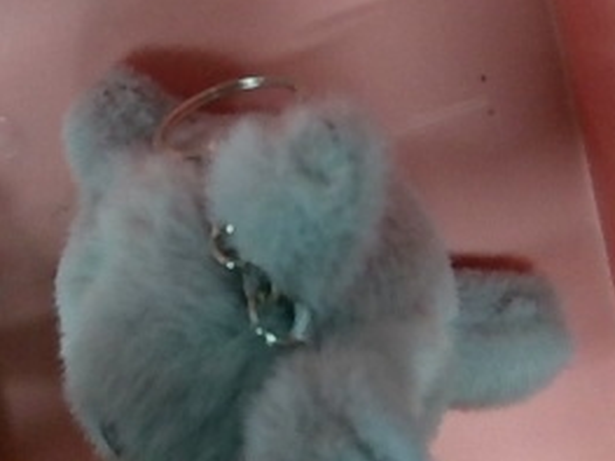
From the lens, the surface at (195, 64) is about 170 mm away.
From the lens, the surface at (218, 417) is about 120 mm away.
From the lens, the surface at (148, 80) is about 168 mm away.
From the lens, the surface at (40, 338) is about 202 mm away.
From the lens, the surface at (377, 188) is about 121 mm away.
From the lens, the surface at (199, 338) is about 120 mm away.
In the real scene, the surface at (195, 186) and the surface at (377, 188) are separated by 25 mm, point to point.
